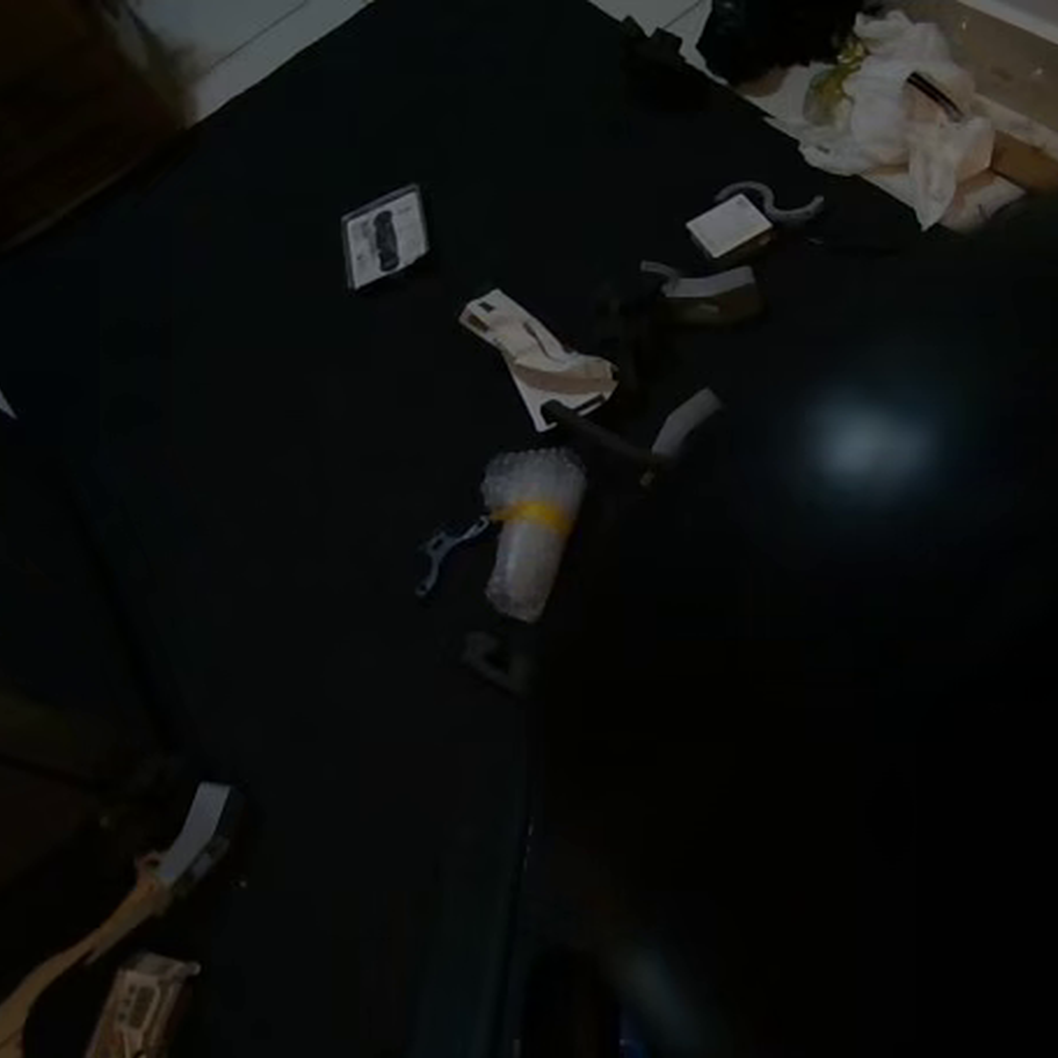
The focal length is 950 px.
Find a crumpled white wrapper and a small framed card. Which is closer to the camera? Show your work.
Crumpled white wrapper: pixel (537, 351), depth ≈ 92.7 cm
Small framed card: pixel (386, 235), depth ≈ 109.1 cm
Depths: 92.7 < 109.1
Closer to the camera: crumpled white wrapper
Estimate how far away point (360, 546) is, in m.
0.910
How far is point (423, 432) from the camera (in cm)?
95.6
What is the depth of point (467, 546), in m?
0.879
